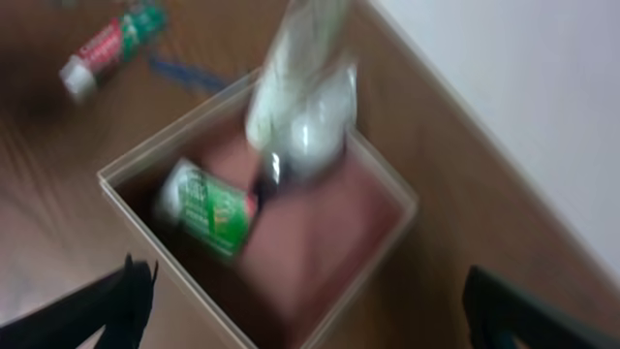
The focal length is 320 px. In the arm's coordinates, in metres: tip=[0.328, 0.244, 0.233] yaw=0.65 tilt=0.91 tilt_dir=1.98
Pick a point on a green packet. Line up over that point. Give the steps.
Green packet: at (203, 205)
Spot straight below the gripper: (235, 310)
Error right in the image ≈ -0.041 m
Error up in the image ≈ 0.089 m
Image right, in the arm's axes = (cos(yaw), sin(yaw)) = (cos(0.65), sin(0.65)) = (0.796, 0.605)
Image up, in the arm's axes = (-sin(yaw), cos(yaw)) = (-0.605, 0.796)
Move = error right * image right + error up * image up = -0.041 * (0.796, 0.605) + 0.089 * (-0.605, 0.796) = (-0.086, 0.046) m
Goal = tip + move = (0.328, 0.244) + (-0.086, 0.046) = (0.242, 0.290) m
Length of the move = sqrt((-0.086)^2 + 0.046^2) = 0.098 m
Already lined up (within 0.02 m)? 0.098 >= 0.02, so no
